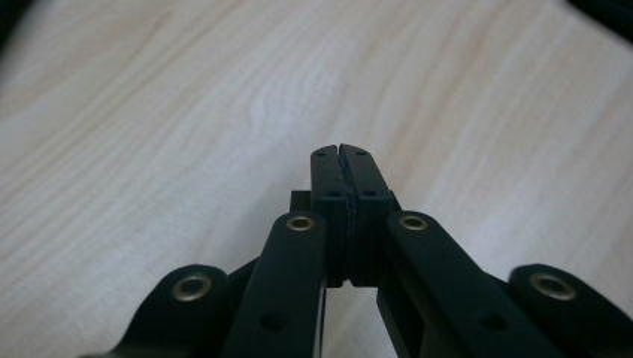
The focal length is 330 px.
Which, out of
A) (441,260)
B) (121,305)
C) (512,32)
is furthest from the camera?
(512,32)

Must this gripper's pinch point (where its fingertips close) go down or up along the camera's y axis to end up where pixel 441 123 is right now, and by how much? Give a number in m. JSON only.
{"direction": "up", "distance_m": 0.028}

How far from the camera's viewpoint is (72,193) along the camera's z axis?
0.13 metres

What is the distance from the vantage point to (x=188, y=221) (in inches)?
5.04

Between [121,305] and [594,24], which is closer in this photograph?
[121,305]

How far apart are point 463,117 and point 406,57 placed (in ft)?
0.13

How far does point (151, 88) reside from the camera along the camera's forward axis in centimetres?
14.9

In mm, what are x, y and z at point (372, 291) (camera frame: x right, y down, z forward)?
(21, 42, 121)

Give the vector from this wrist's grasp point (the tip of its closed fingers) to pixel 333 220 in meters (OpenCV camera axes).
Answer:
(-0.006, 0.009, -0.028)

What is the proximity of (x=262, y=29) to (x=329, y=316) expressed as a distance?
13.9 centimetres

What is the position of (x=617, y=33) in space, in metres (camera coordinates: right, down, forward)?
(0.160, -0.078, 0.172)

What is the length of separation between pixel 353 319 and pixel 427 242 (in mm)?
62

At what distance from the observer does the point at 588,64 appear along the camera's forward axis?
164 millimetres

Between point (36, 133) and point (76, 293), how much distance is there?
0.07 metres

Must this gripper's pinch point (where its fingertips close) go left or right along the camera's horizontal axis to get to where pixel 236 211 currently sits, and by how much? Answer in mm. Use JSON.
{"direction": "left", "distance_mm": 42}

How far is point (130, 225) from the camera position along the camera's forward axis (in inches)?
4.98

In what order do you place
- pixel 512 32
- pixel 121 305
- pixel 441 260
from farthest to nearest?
pixel 512 32 → pixel 121 305 → pixel 441 260

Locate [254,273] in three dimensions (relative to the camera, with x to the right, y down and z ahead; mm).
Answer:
(-12, 18, 60)

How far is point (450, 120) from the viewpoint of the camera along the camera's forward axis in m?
0.15

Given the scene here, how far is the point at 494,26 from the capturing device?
17.1 centimetres

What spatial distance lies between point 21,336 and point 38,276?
0.064 feet

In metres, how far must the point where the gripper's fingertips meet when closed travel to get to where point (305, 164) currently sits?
0.03

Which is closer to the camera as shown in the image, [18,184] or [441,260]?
[441,260]

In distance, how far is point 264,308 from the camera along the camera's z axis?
53 millimetres

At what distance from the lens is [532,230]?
0.432 ft

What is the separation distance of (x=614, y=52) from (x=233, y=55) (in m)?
0.20

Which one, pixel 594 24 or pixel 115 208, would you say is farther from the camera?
pixel 594 24
